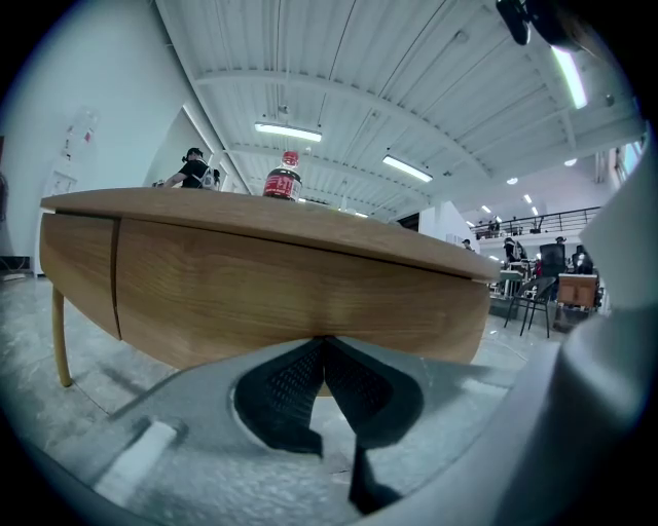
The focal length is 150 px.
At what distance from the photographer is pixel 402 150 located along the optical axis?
251.6 cm

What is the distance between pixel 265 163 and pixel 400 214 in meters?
4.613

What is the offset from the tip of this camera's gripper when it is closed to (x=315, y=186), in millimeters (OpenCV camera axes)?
(-368, -2549, 4700)

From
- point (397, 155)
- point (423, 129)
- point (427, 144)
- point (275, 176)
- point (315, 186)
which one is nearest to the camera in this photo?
point (275, 176)

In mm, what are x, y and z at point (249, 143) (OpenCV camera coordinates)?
(-1791, -2784, 2893)

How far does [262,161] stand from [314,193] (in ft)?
6.631

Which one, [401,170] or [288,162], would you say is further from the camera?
[401,170]

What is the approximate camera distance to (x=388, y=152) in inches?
105.87

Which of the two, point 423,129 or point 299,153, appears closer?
point 423,129

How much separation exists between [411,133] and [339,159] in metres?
1.710

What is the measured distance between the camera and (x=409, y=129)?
197.5 cm

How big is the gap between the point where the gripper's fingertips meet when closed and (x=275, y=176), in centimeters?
23.6

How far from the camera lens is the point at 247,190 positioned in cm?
493.6

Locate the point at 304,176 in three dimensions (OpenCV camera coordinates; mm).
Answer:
(-627, -2545, 4230)

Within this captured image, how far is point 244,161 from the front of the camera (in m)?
3.647

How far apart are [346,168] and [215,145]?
3162 millimetres

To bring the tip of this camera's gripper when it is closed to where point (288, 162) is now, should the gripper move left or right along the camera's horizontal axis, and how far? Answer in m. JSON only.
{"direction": "left", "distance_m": 0.073}

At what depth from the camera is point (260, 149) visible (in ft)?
9.955

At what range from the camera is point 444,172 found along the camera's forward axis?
269.7 centimetres

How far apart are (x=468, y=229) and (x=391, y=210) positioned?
2.955 metres

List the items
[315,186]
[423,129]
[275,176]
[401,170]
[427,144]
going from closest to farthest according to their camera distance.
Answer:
[275,176] < [423,129] < [427,144] < [401,170] < [315,186]

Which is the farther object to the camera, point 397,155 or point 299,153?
point 299,153

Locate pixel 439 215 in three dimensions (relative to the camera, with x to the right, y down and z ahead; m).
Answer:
(3.118, -1.294, 3.633)

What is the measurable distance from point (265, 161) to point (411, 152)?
3.566 m

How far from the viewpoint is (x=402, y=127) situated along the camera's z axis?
197.9cm

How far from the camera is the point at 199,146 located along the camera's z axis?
7.237 ft
